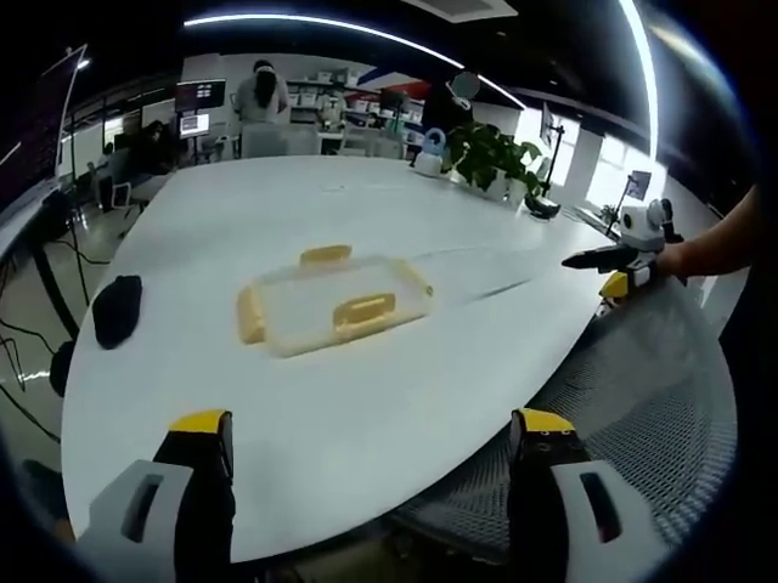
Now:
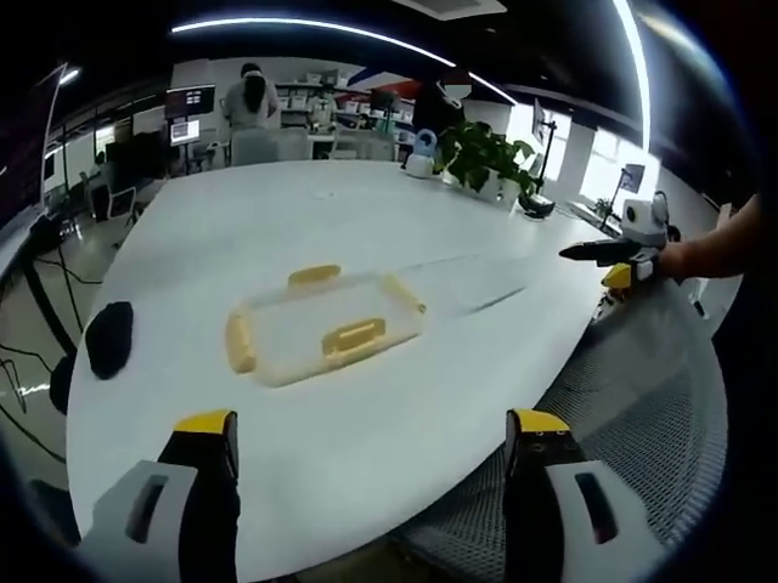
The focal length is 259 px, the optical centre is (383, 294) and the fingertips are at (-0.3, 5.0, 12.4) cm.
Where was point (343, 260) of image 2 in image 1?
[353, 244]
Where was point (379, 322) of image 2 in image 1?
[390, 297]
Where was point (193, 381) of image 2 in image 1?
[201, 353]
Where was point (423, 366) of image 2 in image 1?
[431, 344]
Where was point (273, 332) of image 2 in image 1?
[284, 307]
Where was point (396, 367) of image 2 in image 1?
[405, 343]
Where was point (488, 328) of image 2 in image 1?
[494, 316]
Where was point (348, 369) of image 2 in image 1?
[357, 343]
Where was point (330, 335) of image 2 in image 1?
[341, 307]
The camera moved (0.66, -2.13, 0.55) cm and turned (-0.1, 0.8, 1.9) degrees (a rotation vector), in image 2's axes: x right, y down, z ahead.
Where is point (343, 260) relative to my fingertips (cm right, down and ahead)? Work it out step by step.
Match in image 1: (353, 244)
Lens distortion: small
Corrected for the turn = (353, 244) rotated by (0.1, -0.8, -1.9) degrees = (348, 245)
Disparity in y = 245 - 260 = -15 px
Pixels from centre = 245 - 294 = -49 px
Depth = (focal length · move down - pixels from centre · move ahead) / disparity = (259 · (-2.13) - (-49) · 0.55) / (-15) = (-551.67 - (-26.95)) / (-15) = -524.72 / (-15) = 35.0 cm
Right of the camera = (x - centre x) · depth / focal length = (343 - 383) · 35.0 / 259 = -5.4 cm
Down from the camera = (y - centre y) · depth / focal length = (260 - 294) · 35.0 / 259 = -4.6 cm
Offset = (right, down, depth) - fingertips = (-5.4, -4.6, 35.0) - (-0.3, 5.0, 12.4) = (-5.1, -9.6, 22.6) cm
Between the fingers? no
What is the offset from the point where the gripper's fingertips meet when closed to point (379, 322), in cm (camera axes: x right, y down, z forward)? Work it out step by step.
Match in image 1: (390, 297)
Lens distortion: small
Corrected for the turn = (390, 297) rotated by (0.1, -0.8, -1.9) degrees = (386, 296)
Disparity in y = 296 - 322 = -26 px
Pixels from centre = 296 - 294 = 2 px
Depth = (focal length · move down - pixels from centre · move ahead) / disparity = (259 · (-2.13) - 2 · 0.55) / (-26) = (-551.67 - 1.1) / (-26) = -552.77 / (-26) = 21.3 cm
Right of the camera = (x - centre x) · depth / focal length = (379 - 383) · 21.3 / 259 = -0.3 cm
Down from the camera = (y - centre y) · depth / focal length = (322 - 294) · 21.3 / 259 = 2.3 cm
Offset = (right, down, depth) - fingertips = (-0.3, 2.3, 21.3) - (-0.3, 5.0, 12.4) = (0.0, -2.7, 8.9) cm
Between the fingers? no
